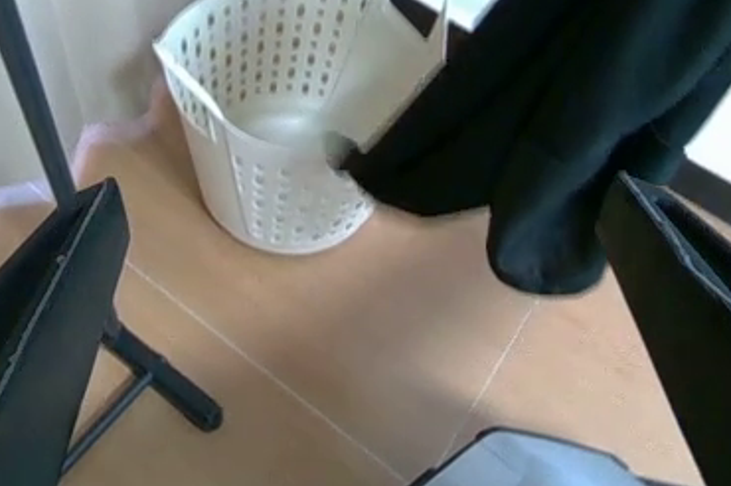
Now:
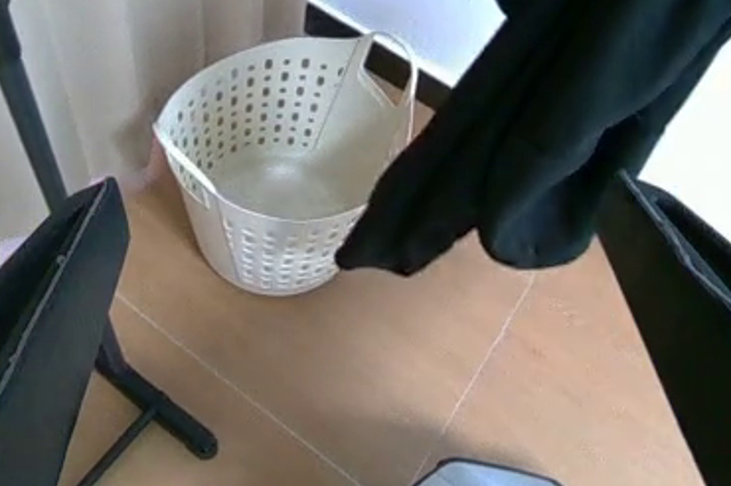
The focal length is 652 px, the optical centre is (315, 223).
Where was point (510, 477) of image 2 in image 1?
[562, 450]
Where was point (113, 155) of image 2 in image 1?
[109, 96]
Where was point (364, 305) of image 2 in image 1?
[386, 267]
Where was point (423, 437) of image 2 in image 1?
[453, 408]
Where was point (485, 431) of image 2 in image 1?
[521, 405]
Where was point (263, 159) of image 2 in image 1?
[276, 109]
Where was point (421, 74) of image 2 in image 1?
[447, 22]
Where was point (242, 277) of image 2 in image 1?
[250, 230]
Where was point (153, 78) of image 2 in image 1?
[153, 6]
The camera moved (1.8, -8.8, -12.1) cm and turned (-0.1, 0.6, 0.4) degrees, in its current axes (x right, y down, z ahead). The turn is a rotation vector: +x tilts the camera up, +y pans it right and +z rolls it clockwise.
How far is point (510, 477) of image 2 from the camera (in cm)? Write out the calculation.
In image 1: (562, 450)
Lens distortion: small
With the camera's turn undone = (562, 450) rotated by (0.1, -0.6, -0.4) degrees = (556, 446)
Disparity in x = 556 - 510 = 46 px
Pixels from centre = 556 - 315 = 241 px
Depth = (focal length * move right - pixels from centre * move ahead) / disparity = (652 * 1.8 - 241 * (-12.1)) / 46 = (1173.6 - (-2916.1)) / 46 = 4089.7 / 46 = 88.9 cm
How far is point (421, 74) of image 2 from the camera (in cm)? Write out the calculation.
In image 1: (447, 22)
Lens distortion: small
With the camera's turn undone = (447, 22) rotated by (0.1, -0.6, -0.4) degrees = (439, 20)
Disparity in y = 20 - 74 = -54 px
Pixels from centre = 20 - 223 = -203 px
Depth = (focal length * move down - pixels from centre * move ahead) / disparity = (652 * (-8.8) - (-203) * (-12.1)) / (-54) = (-5737.6 - 2456.3) / (-54) = -8193.9 / (-54) = 151.7 cm
